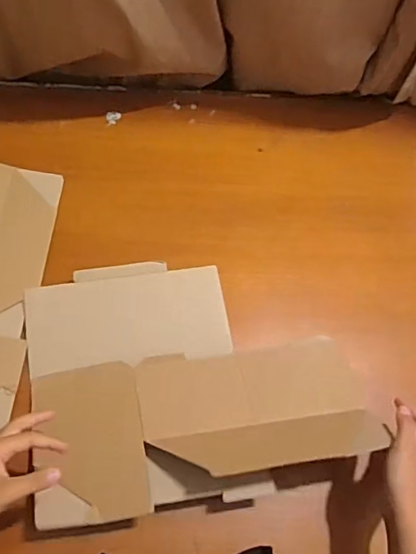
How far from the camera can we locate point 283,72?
0.814 meters

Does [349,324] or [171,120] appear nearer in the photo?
[349,324]

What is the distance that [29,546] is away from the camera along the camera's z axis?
0.542 m

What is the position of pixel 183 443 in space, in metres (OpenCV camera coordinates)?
(-0.030, 0.190, 0.563)

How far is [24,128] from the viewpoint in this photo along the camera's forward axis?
778 mm

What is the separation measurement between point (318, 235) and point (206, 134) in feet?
0.779

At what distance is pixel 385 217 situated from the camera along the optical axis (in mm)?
809

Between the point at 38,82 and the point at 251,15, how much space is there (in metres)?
0.372

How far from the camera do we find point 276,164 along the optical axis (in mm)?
825

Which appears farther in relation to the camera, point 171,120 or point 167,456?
point 171,120

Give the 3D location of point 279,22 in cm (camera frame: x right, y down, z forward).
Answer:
(8.9, -34.0, 72.0)

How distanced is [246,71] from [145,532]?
2.240 ft

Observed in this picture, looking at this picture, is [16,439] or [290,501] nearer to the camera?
[16,439]

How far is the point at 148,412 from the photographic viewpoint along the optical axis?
0.589 metres

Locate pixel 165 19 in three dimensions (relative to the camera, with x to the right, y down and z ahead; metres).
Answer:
(-0.063, -0.347, 0.703)

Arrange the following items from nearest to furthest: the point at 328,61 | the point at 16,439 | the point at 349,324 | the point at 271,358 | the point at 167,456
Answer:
the point at 16,439 → the point at 167,456 → the point at 271,358 → the point at 349,324 → the point at 328,61

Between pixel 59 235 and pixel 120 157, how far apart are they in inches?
6.59

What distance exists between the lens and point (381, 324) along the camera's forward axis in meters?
0.741

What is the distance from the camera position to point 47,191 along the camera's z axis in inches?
28.82

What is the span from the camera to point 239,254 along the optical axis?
756mm

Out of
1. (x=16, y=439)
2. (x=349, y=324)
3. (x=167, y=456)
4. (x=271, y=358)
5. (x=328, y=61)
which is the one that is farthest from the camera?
(x=328, y=61)

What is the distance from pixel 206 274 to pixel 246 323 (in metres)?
0.087

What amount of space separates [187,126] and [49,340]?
41.4 centimetres
